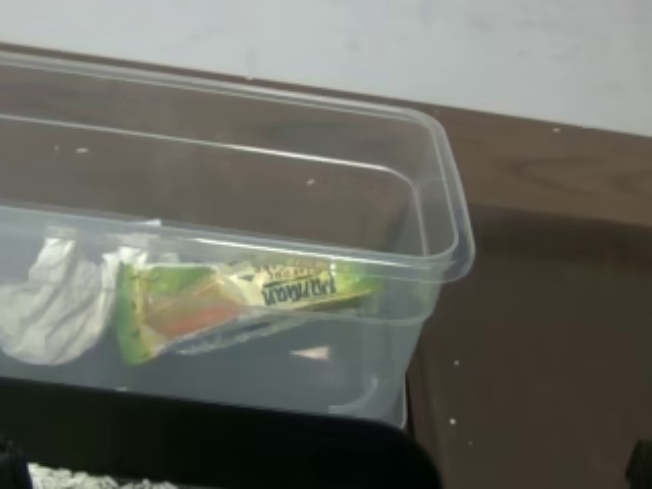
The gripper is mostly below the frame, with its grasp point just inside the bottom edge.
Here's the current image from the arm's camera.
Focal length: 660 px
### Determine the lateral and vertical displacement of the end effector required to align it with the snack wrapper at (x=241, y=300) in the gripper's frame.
1.2 inches left, 2.3 inches down

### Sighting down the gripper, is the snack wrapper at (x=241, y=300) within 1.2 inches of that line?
No

